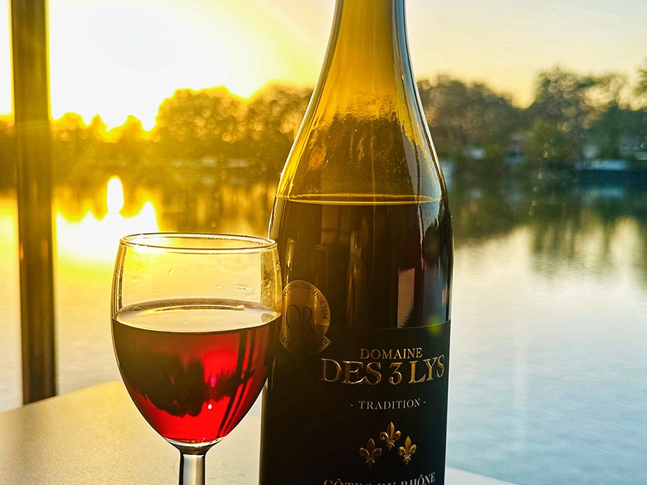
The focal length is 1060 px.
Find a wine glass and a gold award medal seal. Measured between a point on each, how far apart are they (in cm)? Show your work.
Wine glass: pixel (194, 404), depth ≈ 40.5 cm
Gold award medal seal: pixel (304, 319), depth ≈ 44.1 cm
Offset across the image ≈ 5.1 cm
Depth offset = 44.1 − 40.5 = 3.6 cm
Total distance = √(offset across the image² + depth offset²) = √(5.1² + 3.6²) = 6.2 cm
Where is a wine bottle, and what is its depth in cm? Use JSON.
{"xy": [359, 260], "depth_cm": 45.9}
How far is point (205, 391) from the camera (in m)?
0.403
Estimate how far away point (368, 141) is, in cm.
49.5
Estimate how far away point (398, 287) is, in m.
0.458
